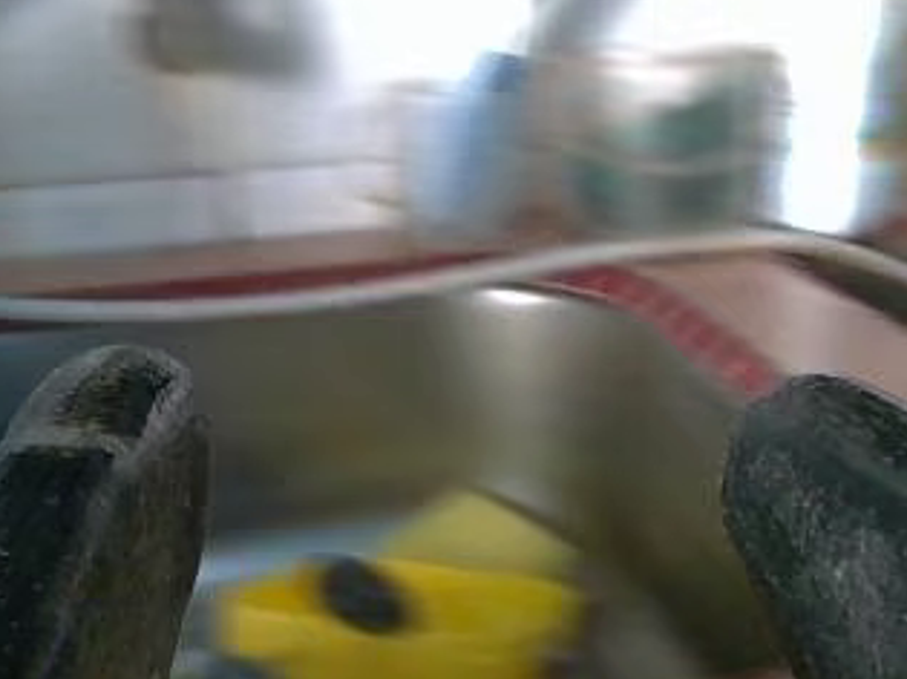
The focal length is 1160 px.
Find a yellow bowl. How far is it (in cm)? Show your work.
Pixel: (450, 674)
Edge pixels: (220, 632), (541, 667)
Apparent size = √((541 − 220)² + (667 − 632)²) = 323 px
Actual size ≈ 12.3 cm
Distance = focal length × actual size / apparent size = 1160 × 12.3 / 323 = 44.2 cm
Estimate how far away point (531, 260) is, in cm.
55.4
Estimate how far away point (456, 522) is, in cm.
56.9
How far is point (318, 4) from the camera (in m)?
0.589
